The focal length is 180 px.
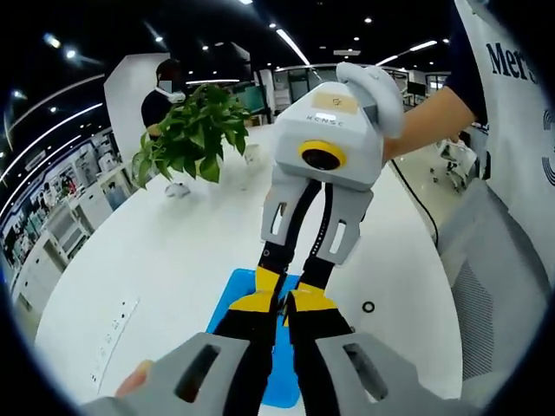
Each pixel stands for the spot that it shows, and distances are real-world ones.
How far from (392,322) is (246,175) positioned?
0.61 meters

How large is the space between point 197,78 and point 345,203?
5.92 metres

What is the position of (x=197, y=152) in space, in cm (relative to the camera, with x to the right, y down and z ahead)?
(-22.4, -15.2, 43.8)

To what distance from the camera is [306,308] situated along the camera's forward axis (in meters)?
0.09

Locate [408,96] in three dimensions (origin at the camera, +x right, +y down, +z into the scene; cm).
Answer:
(358.1, -313.9, 345.0)

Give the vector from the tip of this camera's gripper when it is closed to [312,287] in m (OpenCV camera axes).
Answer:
(0.021, 0.003, 0.016)

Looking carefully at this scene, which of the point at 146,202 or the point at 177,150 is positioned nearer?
the point at 177,150

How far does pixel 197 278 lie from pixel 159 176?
85.7cm

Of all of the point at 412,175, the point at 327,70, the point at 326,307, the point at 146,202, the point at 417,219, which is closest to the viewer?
the point at 326,307

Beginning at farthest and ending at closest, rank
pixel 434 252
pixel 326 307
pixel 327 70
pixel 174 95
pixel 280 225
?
pixel 327 70 → pixel 174 95 → pixel 434 252 → pixel 280 225 → pixel 326 307

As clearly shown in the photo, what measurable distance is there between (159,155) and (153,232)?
22.6 cm

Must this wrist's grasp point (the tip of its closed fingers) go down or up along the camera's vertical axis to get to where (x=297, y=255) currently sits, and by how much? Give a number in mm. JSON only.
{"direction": "down", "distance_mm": 26}

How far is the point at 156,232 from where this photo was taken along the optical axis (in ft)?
1.45

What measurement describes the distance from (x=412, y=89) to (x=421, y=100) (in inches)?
37.36

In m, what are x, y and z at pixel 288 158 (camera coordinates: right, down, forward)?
(0.005, -0.033, 0.118)

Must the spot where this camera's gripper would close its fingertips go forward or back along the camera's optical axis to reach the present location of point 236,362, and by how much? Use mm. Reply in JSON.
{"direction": "back", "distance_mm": 74}

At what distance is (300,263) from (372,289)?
5.21 inches

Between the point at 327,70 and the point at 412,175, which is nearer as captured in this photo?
the point at 412,175

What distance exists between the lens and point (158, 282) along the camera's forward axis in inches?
11.65

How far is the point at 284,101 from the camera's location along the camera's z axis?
18.435ft

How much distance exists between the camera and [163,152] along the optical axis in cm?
42.7

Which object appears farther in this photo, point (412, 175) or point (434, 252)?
point (412, 175)

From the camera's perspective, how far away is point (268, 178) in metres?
0.60

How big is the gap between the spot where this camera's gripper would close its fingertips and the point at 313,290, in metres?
0.03

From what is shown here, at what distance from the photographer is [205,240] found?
392mm

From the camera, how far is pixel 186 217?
0.48 metres

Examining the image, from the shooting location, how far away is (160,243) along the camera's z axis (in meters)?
0.40
